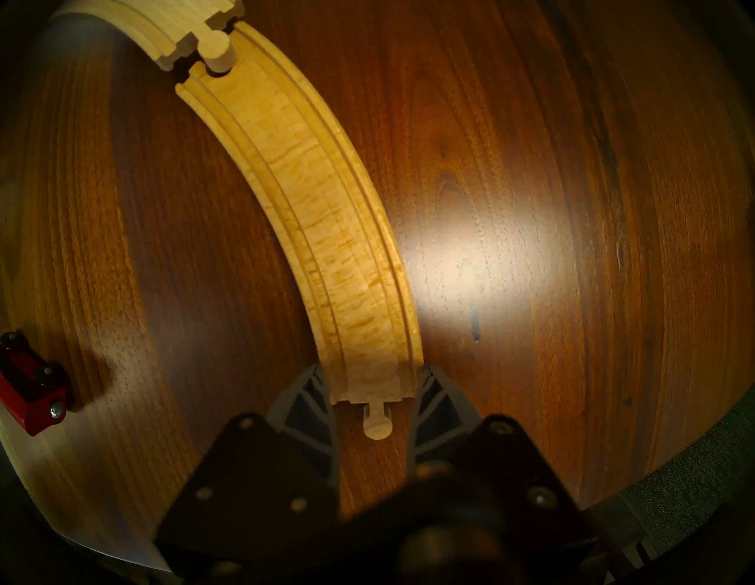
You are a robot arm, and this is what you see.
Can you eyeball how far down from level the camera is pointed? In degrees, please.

83 degrees

